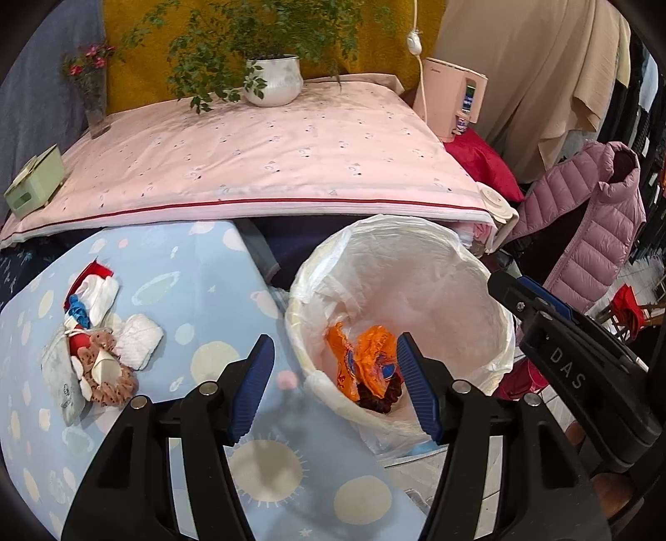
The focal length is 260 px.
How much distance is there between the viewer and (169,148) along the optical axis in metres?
0.41

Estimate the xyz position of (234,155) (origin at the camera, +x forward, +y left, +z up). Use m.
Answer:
(0.378, 0.168, 0.192)

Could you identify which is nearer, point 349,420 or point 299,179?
point 349,420

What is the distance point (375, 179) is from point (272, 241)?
31.2cm

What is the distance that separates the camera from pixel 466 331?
317 mm

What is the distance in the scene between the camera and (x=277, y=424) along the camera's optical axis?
0.610ft

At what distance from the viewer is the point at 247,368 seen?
0.287 feet

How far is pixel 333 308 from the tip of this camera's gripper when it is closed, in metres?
0.24

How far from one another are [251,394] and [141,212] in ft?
1.20

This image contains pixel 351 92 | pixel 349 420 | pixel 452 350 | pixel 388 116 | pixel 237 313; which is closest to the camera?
pixel 349 420

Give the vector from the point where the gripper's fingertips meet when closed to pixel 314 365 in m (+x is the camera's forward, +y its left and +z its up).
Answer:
(0.079, 0.017, -0.047)

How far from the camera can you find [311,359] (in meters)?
0.21

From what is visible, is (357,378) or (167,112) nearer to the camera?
(357,378)

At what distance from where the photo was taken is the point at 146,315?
0.23 m

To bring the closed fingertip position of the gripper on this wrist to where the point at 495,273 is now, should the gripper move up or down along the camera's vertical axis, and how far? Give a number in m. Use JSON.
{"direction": "up", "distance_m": 0.032}

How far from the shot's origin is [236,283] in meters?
0.27

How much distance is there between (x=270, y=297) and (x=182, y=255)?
0.443ft

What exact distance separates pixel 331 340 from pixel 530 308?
0.32 metres

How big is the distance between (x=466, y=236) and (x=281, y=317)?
0.32 metres

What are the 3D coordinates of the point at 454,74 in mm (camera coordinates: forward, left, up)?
(469, -315, 512)

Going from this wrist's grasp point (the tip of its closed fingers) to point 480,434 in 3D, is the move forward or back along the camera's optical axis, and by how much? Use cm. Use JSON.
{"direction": "back", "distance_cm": 8.0}

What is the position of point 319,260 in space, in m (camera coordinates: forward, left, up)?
(0.277, 0.016, 0.010)

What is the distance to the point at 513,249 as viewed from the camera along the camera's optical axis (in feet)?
2.42

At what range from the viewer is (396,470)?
0.70 m

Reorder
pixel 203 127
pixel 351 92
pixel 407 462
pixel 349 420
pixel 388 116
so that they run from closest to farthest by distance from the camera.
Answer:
pixel 349 420, pixel 203 127, pixel 388 116, pixel 351 92, pixel 407 462

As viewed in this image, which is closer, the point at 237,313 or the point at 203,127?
the point at 237,313

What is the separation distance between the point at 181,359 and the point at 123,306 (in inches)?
4.65
